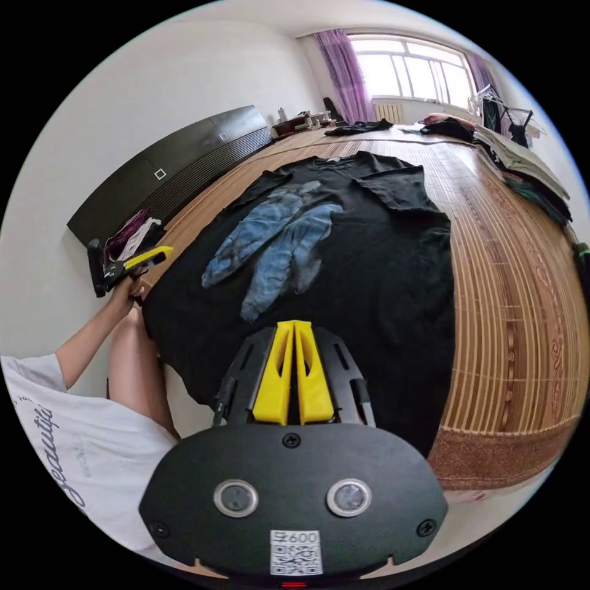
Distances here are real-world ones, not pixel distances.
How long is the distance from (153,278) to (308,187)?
2.442 ft

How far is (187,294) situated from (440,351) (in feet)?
1.810

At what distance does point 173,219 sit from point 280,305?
4.918 feet

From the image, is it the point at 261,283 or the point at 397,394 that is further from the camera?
the point at 261,283

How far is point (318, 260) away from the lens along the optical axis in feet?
1.108

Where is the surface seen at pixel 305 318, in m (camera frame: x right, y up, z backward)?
(0.019, -0.026, -0.279)

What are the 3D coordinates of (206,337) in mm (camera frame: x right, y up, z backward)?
(-182, -71, -326)

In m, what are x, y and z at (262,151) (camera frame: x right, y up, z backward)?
(-0.361, 1.747, -1.526)

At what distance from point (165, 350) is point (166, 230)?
3.381ft

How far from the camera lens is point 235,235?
48.9cm

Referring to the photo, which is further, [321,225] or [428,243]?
[321,225]

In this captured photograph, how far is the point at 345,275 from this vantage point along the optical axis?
0.297 meters

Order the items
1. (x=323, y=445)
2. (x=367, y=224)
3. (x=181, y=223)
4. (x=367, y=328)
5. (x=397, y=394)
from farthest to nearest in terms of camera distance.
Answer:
(x=181, y=223), (x=367, y=224), (x=367, y=328), (x=397, y=394), (x=323, y=445)

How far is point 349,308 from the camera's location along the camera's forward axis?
263 millimetres

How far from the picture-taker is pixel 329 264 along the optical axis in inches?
12.66

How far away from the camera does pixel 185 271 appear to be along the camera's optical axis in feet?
1.613

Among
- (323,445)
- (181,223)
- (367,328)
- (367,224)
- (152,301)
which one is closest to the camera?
(323,445)

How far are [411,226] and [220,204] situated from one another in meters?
0.876

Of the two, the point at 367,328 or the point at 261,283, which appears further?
the point at 261,283

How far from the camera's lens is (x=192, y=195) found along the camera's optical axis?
1.381 metres

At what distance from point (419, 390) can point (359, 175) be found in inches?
25.36

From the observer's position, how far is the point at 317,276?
31.6 centimetres

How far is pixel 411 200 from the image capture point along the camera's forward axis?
1.097 feet
